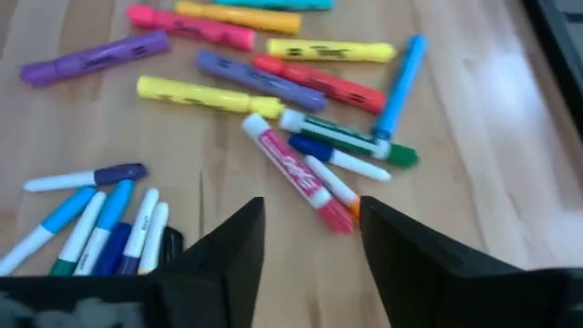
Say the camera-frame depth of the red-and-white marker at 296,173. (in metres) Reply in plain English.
From the lens, the red-and-white marker at 296,173 is about 0.232 metres away.
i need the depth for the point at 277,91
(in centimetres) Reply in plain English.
The distance between the lens and the point at 277,91 is 25.7 centimetres.
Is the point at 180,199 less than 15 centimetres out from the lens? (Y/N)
N
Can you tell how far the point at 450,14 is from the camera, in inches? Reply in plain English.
The estimated depth of the point at 450,14 from the camera is 12.8 inches.
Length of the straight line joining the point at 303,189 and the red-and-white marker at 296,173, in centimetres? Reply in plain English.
The segment joining the point at 303,189 and the red-and-white marker at 296,173 has a length of 1.4 centimetres.
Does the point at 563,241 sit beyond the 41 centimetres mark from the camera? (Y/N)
N
